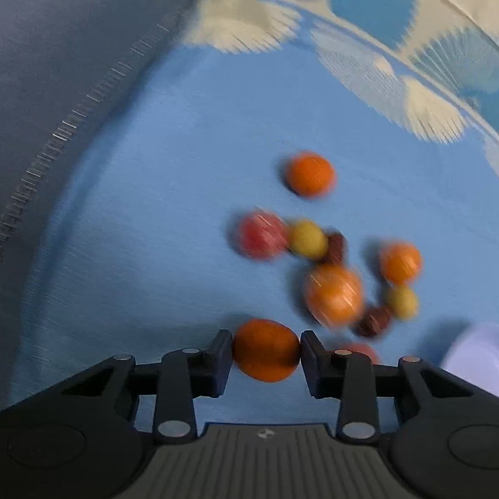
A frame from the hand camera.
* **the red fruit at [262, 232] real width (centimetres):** 3.2
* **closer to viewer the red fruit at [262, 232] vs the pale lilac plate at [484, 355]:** red fruit
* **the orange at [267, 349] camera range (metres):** 0.136
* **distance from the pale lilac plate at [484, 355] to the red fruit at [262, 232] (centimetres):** 24.1
